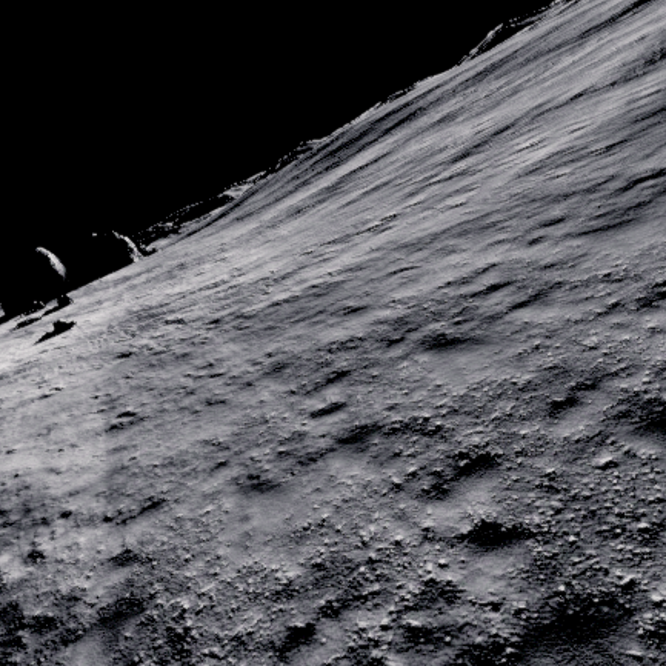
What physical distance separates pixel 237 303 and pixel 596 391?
1472 cm

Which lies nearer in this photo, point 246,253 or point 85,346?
point 85,346

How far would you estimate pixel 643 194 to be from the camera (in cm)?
1019

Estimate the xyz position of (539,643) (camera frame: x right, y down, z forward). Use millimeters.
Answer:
(1730, 2597, 4171)

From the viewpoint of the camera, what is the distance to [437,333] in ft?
31.0

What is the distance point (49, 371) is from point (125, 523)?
1517cm

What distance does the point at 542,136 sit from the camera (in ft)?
63.0

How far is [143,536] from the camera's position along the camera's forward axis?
8.21 meters

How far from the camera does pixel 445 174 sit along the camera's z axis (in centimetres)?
2238

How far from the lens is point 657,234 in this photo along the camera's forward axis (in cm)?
863

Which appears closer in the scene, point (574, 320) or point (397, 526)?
point (397, 526)

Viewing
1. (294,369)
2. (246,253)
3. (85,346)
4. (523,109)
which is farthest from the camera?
(246,253)

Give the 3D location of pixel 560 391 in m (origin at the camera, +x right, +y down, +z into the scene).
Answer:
(3.01, 0.76, 6.48)

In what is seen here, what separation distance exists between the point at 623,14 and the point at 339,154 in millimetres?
38864

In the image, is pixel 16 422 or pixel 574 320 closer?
pixel 574 320

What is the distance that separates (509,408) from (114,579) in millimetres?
6390

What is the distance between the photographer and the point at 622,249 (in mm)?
8772

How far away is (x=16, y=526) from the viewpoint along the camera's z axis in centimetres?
1020

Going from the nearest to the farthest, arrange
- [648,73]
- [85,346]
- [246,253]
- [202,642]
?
[202,642], [648,73], [85,346], [246,253]

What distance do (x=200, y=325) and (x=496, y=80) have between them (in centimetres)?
4315

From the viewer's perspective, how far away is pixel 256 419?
9.88 metres

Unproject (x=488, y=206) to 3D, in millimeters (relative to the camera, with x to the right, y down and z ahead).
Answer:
(4697, -3825, 14707)

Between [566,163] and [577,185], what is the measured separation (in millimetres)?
2471
